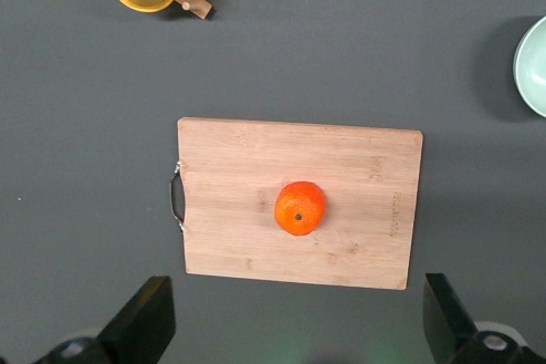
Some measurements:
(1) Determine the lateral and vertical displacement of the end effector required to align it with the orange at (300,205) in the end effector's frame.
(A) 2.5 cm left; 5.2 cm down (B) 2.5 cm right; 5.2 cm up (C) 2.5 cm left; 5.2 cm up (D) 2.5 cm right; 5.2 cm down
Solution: A
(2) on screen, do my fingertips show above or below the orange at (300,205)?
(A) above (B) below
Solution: B
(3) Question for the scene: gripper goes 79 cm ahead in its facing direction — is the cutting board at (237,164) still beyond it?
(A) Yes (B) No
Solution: B
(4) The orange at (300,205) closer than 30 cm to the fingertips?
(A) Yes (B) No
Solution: B
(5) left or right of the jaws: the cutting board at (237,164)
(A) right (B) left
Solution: B
